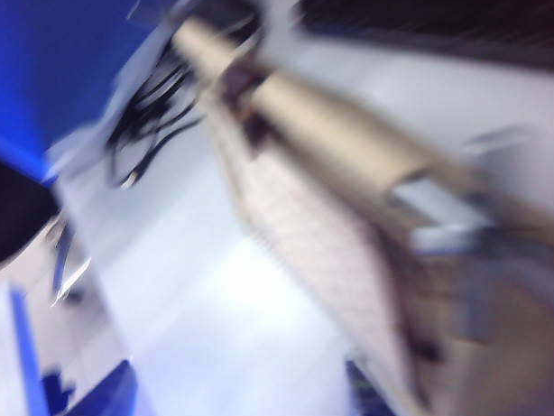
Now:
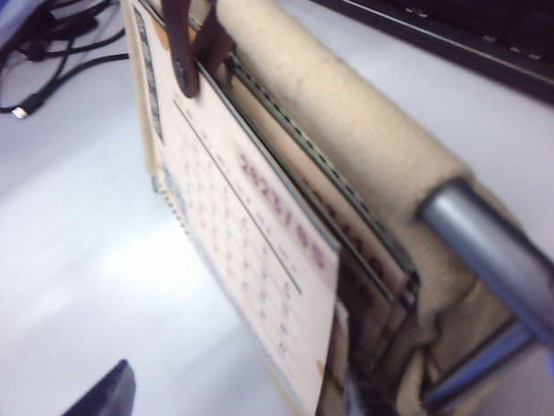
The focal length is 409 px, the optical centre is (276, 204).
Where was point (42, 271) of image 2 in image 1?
[164, 293]
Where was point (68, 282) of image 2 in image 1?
[183, 297]
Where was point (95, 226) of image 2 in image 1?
[195, 252]
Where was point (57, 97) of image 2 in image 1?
[153, 165]
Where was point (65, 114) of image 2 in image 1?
[161, 176]
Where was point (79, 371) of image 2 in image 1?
[201, 358]
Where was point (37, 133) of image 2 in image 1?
[144, 195]
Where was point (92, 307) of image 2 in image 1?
[202, 311]
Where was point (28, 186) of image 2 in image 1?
[144, 235]
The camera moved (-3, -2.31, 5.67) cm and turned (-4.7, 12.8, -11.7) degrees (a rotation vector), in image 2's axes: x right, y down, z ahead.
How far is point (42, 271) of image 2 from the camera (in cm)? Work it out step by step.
In image 1: (164, 293)
Lens distortion: small
With the camera's turn undone = (164, 293) rotated by (4.7, -12.8, 11.7) degrees = (46, 229)
Shift in y = 229 - 271 = -42 px
Pixels from centre = 229 - 204 = 25 px
Depth = (focal length * move down - pixels from centre * move ahead) / shift = (409 * (-2.31) - 25 * 5.67) / (-42) = (-944.79 - 141.75) / (-42) = -1086.54 / (-42) = 25.9 cm
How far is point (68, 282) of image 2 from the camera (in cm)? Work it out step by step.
In image 1: (183, 297)
Lens distortion: small
With the camera's turn undone = (183, 297) rotated by (4.7, -12.8, 11.7) degrees = (67, 237)
Shift in y = 237 - 282 = -45 px
Pixels from centre = 237 - 204 = 33 px
Depth = (focal length * move down - pixels from centre * move ahead) / shift = (409 * (-2.31) - 33 * 5.67) / (-45) = (-944.79 - 187.11) / (-45) = -1131.9 / (-45) = 25.2 cm
